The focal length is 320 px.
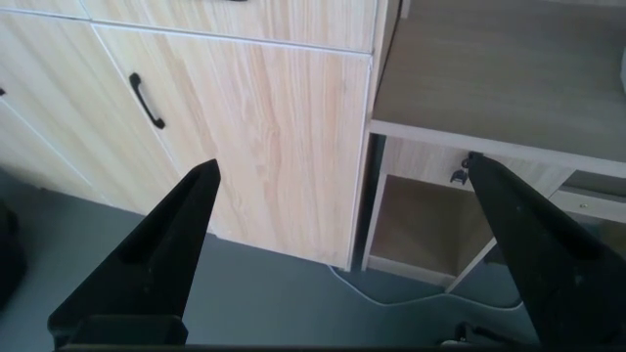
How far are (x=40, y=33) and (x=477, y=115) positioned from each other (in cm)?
73.9

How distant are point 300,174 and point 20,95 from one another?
660 millimetres

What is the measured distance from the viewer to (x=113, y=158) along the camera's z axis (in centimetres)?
83.3

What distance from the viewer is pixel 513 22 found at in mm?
667

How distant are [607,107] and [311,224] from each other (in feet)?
1.968

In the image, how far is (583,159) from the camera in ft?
1.491

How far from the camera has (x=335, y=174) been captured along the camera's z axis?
63.3 cm

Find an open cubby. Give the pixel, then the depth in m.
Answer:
[421,220], 1.037 m

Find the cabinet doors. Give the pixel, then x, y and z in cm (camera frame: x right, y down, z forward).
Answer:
(264, 137), at (-9.0, -8.3, 60.1)

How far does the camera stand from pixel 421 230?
40.07 inches

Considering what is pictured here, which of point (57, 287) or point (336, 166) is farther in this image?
point (57, 287)

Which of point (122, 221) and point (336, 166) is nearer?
point (336, 166)

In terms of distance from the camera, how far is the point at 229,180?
750mm

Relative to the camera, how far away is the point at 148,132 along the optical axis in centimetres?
69.2

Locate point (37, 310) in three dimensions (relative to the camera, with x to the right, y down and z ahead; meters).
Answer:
(-0.875, 0.406, 1.029)

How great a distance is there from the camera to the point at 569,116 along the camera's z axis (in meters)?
0.499

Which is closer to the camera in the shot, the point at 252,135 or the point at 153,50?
the point at 153,50

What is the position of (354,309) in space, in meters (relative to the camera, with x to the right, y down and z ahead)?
(0.128, 0.396, 1.011)

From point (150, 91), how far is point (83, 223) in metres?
0.905
